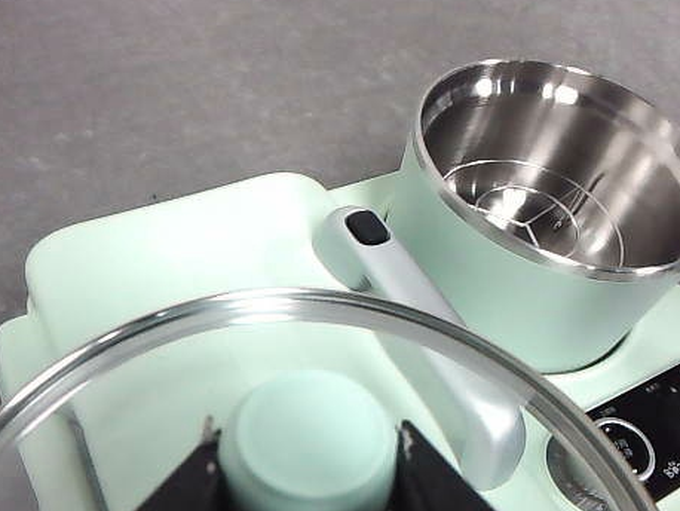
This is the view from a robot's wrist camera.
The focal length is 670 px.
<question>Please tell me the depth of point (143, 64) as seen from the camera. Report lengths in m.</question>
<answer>Roughly 0.568m</answer>
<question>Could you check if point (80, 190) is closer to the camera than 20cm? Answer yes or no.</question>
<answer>No</answer>
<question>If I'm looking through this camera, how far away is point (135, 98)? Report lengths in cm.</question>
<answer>Roughly 53.6cm</answer>
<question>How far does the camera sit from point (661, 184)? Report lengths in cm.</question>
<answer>Roughly 38.6cm</answer>
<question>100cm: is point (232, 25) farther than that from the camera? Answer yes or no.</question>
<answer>No</answer>
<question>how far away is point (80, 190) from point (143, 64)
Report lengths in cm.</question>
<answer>Roughly 15.6cm</answer>
